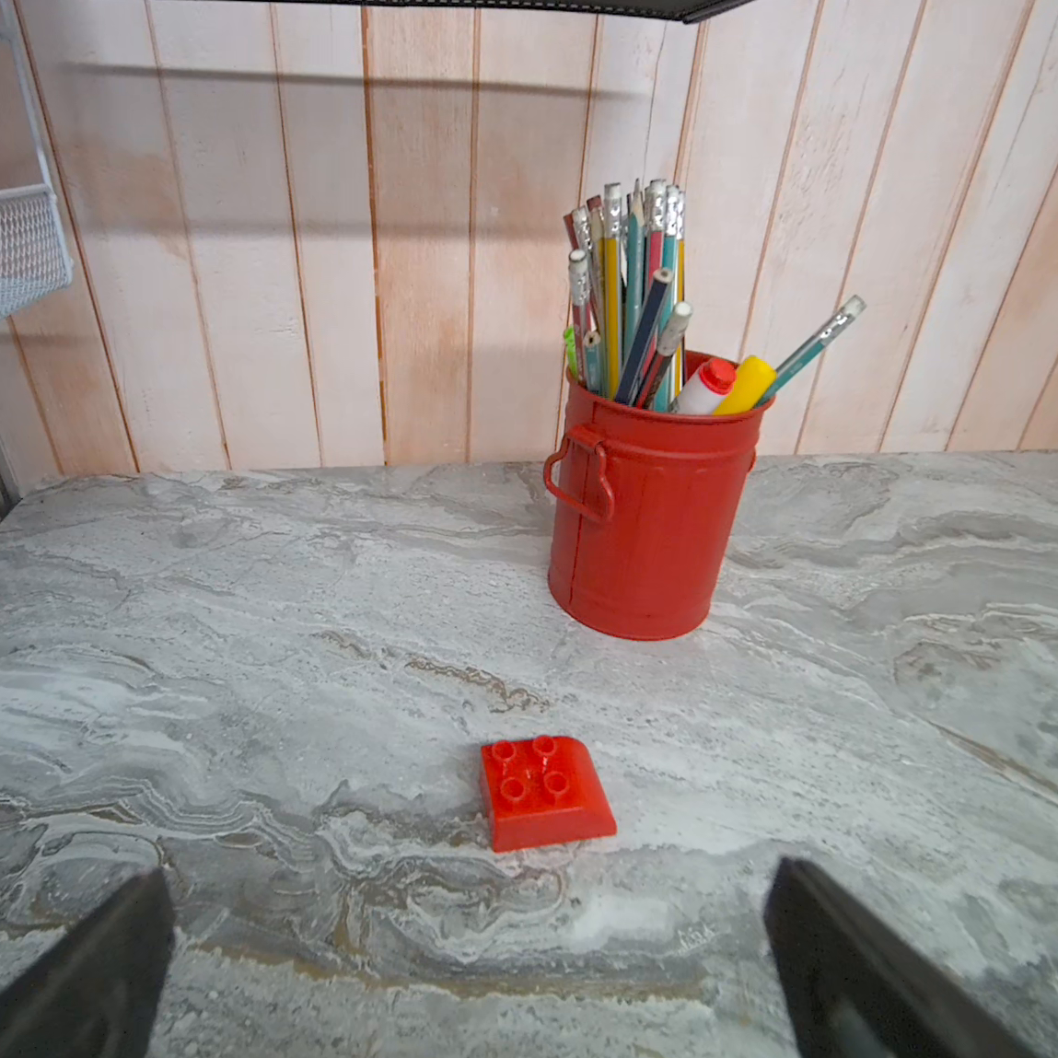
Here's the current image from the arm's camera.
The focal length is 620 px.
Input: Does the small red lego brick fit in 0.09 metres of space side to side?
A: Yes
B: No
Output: A
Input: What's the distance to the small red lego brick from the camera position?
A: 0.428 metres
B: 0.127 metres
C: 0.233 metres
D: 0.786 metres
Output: C
